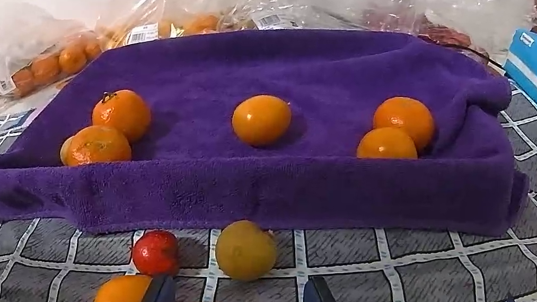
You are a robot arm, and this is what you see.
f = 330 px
1. If this photo were mirrored side-to-side, on which side of centre would the red fruit at pixel column 155, row 252 be: left or right?
Right.
2. The arm sets a ruler down so it separates the red fruit at pixel column 155, row 252 from the yellow-green fruit at pixel column 245, row 250. Which side of the ruler is the red fruit at pixel column 155, row 252 on in the image, left or right?
Left.
